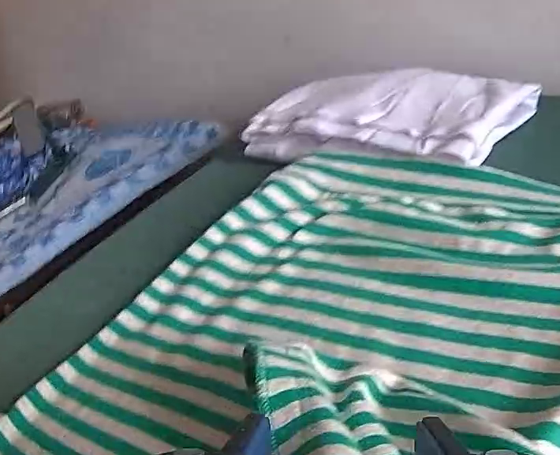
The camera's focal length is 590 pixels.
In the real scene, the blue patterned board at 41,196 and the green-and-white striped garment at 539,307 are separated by 702 millimetres, point to point.
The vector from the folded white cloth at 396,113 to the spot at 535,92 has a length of 146 millimetres.
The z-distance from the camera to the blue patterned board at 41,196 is 792 millimetres.
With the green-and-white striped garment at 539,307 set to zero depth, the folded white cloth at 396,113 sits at 205 millimetres.
